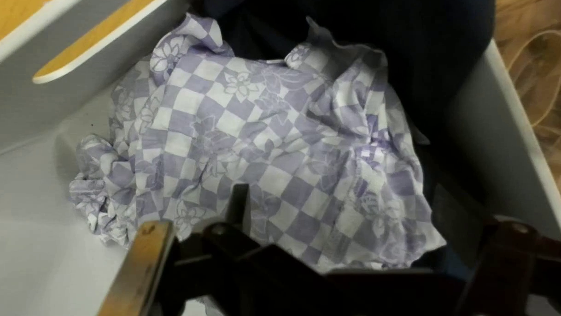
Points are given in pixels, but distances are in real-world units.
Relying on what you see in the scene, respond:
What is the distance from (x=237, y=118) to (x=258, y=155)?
0.097 ft

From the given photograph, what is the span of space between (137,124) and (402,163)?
167 mm

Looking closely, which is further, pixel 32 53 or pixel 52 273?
pixel 52 273

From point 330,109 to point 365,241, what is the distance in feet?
0.24

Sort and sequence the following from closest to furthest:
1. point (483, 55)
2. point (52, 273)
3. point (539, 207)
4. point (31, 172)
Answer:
point (483, 55) → point (539, 207) → point (52, 273) → point (31, 172)

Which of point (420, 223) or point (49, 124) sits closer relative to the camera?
point (420, 223)

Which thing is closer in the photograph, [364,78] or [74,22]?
[74,22]

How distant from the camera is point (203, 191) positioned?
0.20m

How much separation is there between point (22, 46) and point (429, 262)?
0.22 m

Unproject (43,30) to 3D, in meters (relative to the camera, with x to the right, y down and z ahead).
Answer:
(-0.097, -0.052, 0.139)

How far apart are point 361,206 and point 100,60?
0.19m

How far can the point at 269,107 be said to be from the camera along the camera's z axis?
0.20 meters

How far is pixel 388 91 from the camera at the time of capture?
0.19 m

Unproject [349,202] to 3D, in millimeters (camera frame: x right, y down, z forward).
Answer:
(35, 22, 168)

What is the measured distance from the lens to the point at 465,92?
16.4cm

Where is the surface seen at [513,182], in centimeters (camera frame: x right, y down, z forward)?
(12.1, 1.3, 17.5)

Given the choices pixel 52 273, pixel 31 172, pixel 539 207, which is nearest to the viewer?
pixel 539 207

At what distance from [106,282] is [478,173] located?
0.916 ft

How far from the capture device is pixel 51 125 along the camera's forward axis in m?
0.29

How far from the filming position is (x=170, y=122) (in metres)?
0.21

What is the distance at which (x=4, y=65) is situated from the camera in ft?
0.48

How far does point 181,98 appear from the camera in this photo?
0.21m

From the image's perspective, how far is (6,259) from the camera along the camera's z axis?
21.1cm
